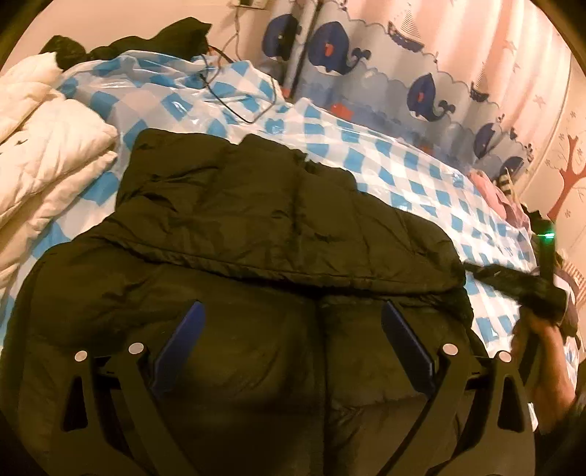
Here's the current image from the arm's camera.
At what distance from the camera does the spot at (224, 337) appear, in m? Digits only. 0.137
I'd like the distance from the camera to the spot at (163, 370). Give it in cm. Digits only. 6.2
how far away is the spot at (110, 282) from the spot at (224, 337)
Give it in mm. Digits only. 91
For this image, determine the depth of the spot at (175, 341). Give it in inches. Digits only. 3.0
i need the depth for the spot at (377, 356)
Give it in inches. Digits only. 6.2
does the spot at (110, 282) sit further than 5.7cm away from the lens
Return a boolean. true
